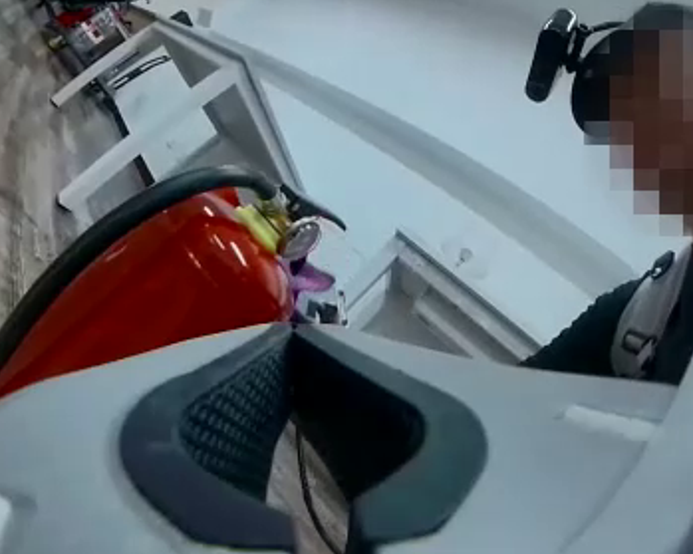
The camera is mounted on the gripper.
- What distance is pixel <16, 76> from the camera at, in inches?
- 23.1in
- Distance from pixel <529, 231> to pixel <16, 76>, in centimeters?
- 249.8cm
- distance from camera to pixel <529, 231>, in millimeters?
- 1455mm
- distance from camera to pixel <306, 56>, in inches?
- 74.9in
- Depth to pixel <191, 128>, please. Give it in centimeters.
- 198.1cm
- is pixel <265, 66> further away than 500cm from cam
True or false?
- false
